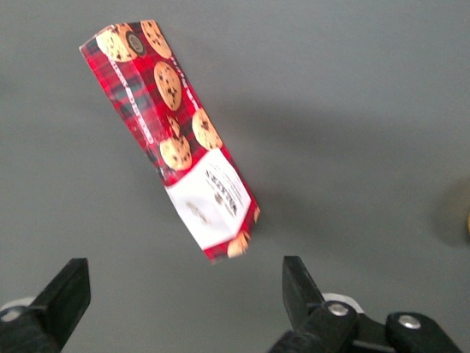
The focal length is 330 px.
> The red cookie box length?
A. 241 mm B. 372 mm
A. 241 mm
